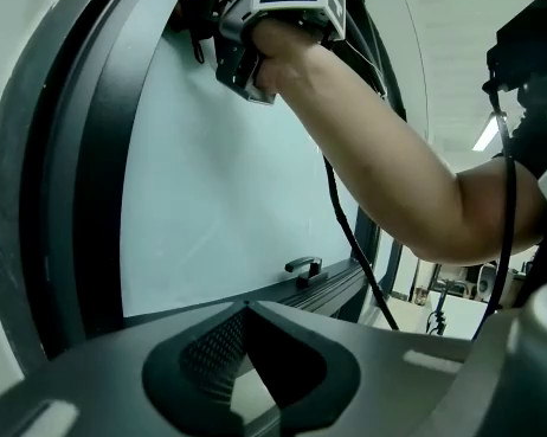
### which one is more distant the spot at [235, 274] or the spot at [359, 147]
The spot at [235, 274].

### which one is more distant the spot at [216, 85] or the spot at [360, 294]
The spot at [360, 294].

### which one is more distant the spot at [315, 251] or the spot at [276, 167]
The spot at [315, 251].

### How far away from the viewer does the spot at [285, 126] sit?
Approx. 351 mm.

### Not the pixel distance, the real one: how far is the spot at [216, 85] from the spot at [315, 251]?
Approx. 451 mm.

